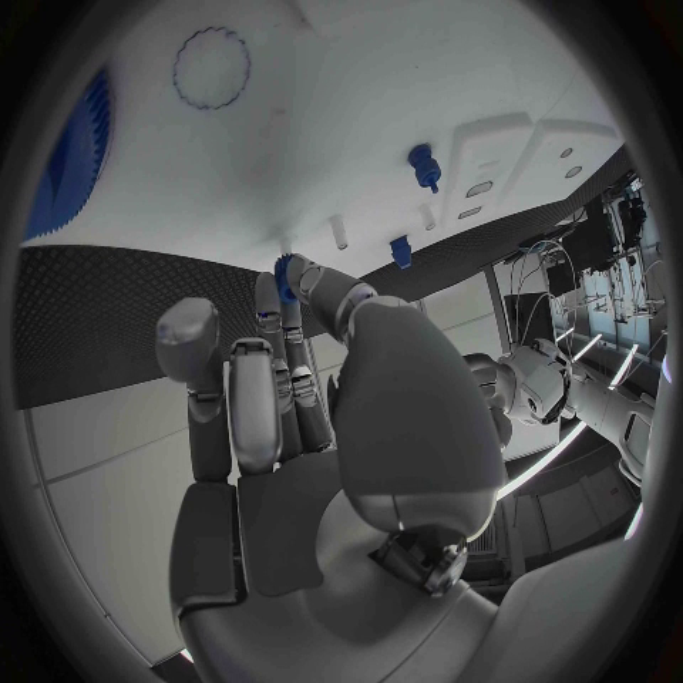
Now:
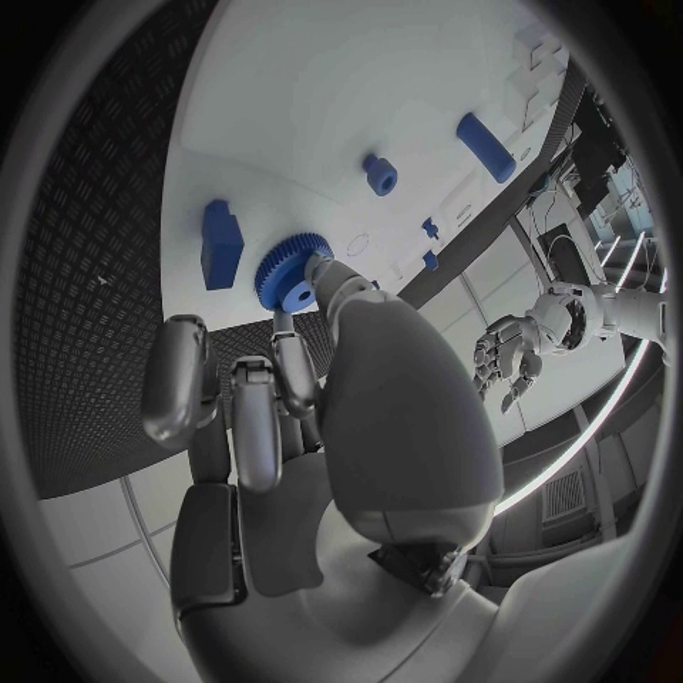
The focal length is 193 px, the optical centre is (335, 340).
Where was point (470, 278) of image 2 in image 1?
[427, 307]
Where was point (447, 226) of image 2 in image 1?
[443, 207]
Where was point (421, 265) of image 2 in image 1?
[384, 257]
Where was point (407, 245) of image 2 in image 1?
[371, 190]
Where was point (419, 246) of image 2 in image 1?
[390, 213]
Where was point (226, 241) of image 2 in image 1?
moved
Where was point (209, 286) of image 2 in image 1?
moved
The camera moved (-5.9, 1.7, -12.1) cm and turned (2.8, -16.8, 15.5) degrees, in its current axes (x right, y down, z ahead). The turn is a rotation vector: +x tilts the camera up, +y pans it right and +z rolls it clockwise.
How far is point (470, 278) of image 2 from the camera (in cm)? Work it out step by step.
Match in image 1: (427, 307)
Lens distortion: too large to triangulate
Depth by eye ≈ 120.9 cm
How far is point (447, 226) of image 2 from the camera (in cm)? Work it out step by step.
Match in image 1: (443, 207)
Lens distortion: too large to triangulate
Depth by eye ≈ 23.9 cm
